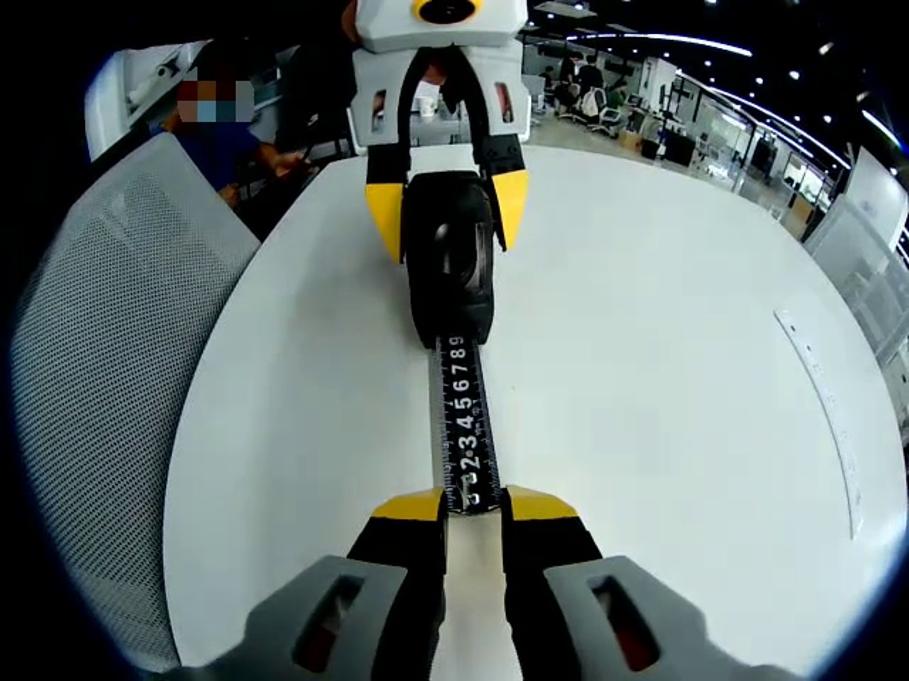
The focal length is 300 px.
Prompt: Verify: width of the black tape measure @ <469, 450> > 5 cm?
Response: No

